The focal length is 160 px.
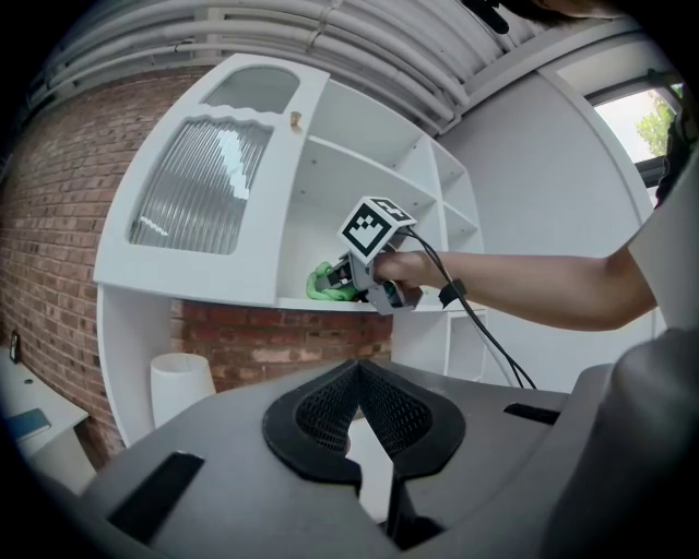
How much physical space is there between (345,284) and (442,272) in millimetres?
143

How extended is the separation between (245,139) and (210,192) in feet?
0.39

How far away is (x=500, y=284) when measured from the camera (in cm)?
15.9

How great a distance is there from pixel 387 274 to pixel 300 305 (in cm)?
13.4

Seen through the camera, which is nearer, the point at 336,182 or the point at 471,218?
the point at 336,182

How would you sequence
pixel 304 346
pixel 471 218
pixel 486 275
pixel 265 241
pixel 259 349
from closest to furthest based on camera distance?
pixel 486 275, pixel 265 241, pixel 259 349, pixel 304 346, pixel 471 218

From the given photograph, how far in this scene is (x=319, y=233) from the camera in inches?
20.34

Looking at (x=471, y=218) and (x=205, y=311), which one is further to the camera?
(x=471, y=218)

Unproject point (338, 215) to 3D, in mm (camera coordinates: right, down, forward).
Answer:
(-52, -218, 552)

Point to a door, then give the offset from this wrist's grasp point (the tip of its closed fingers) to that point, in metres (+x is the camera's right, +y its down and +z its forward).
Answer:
[213,187], offset (-0.214, -0.189, 0.073)

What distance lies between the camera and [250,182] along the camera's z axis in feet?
0.68

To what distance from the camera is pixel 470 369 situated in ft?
1.75

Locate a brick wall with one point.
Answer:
(66, 252)

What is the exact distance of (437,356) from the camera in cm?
40.7

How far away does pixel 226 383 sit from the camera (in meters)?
0.40

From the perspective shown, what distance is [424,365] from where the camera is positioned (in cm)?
44.1

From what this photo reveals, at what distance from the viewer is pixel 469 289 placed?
184 mm

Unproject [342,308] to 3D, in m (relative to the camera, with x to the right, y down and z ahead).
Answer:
(-0.017, 0.050, 0.269)

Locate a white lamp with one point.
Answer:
[180,383]

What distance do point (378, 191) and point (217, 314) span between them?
60.1 cm
